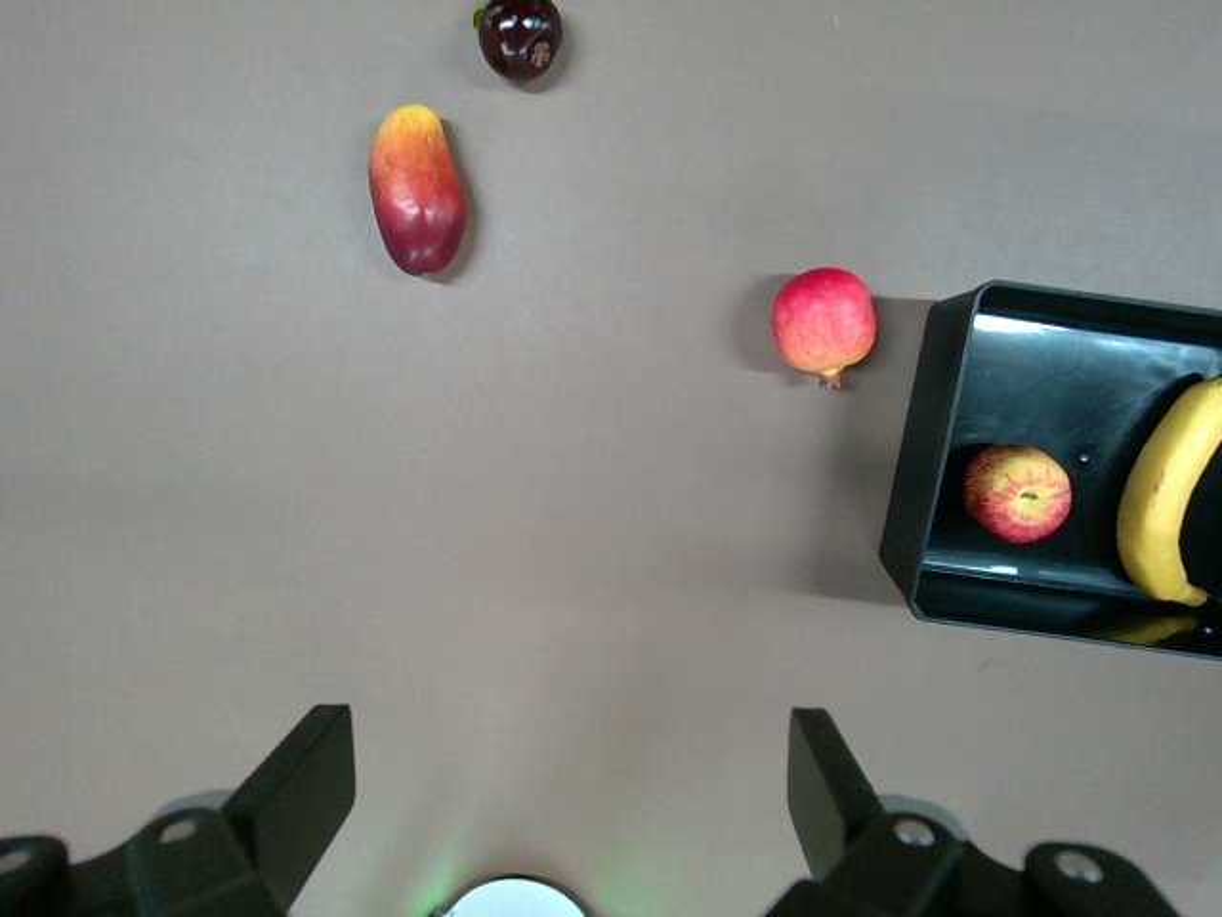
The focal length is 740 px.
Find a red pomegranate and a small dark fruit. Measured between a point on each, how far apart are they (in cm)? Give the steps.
Red pomegranate: at (825, 323), depth ≈ 52.2 cm
Small dark fruit: at (520, 37), depth ≈ 51.5 cm
Difference across the image ≈ 29.4 cm
Depth difference = 52.2 − 51.5 = 0.7 cm
Total distance = √(difference across the image² + depth difference²) = √(29.4² + 0.7²) = 29.4 cm
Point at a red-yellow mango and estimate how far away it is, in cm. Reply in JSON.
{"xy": [415, 188], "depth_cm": 53.0}
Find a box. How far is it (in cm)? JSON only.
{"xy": [927, 478], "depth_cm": 53.2}
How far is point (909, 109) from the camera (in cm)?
55.9
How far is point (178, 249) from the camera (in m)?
0.598
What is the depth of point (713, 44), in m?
0.555
